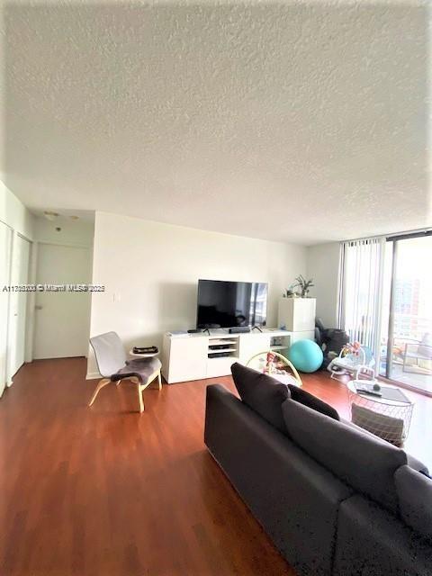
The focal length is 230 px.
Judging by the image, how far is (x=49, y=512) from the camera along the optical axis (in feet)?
4.50

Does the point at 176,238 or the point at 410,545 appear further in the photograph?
the point at 176,238

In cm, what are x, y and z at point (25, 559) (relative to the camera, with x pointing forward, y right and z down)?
(113, -92, 132)

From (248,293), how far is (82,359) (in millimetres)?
3194

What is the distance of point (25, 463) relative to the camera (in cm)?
175

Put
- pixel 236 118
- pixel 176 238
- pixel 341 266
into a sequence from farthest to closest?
pixel 341 266, pixel 176 238, pixel 236 118

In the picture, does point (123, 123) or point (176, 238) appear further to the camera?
point (176, 238)

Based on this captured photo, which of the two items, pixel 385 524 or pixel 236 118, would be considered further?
pixel 236 118

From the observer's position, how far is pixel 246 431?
1.45 m

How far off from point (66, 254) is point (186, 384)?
3.12 m

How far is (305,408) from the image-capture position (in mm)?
1233

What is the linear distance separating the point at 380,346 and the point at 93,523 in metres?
4.32

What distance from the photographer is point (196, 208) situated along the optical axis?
2936 millimetres

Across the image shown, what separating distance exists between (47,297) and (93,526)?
3767 mm

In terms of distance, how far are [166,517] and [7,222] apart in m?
3.24

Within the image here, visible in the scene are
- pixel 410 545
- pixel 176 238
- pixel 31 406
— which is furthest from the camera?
pixel 176 238

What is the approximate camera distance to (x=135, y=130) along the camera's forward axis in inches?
58.6

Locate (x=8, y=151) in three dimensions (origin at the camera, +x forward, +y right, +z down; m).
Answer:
(1.81, -1.61, -1.06)

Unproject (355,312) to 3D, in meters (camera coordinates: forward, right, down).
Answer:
(4.25, 2.55, 0.45)

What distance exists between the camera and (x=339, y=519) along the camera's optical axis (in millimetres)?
874

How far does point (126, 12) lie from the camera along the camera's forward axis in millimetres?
849

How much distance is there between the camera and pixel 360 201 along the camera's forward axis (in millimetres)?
2486

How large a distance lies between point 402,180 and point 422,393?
314 cm
